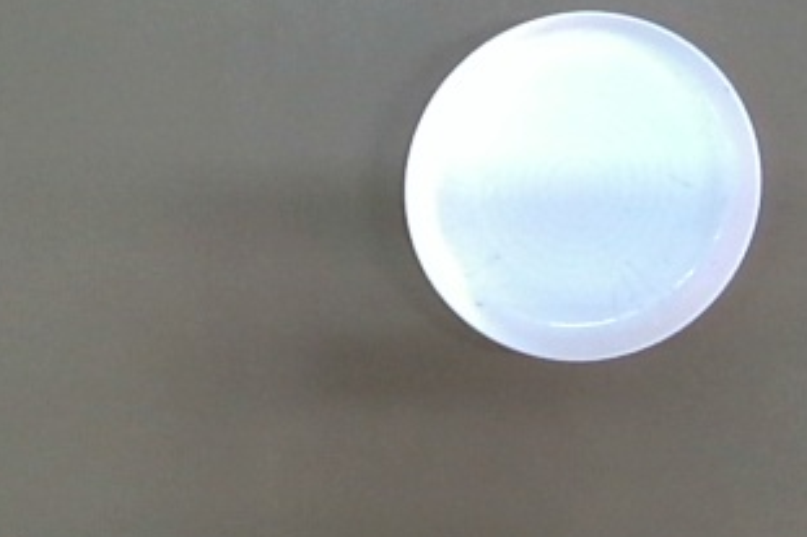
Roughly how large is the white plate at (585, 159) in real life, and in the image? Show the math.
Real span ~ 18.4 cm
Edges: (406, 186), (758, 186)
Apparent span = 758 - 406 = 352 px
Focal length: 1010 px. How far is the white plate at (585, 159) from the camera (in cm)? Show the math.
Distance from the camera = focal length * real span / apparent span = 1010 * 18.4 / 352 = 52.8 cm
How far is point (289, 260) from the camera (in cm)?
55.0
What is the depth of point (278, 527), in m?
0.581
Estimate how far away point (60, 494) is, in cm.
58.1
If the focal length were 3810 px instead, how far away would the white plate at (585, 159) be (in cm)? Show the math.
Distance from the camera = focal length * real span / apparent span = 3810 * 18.4 / 352 = 199.2 cm
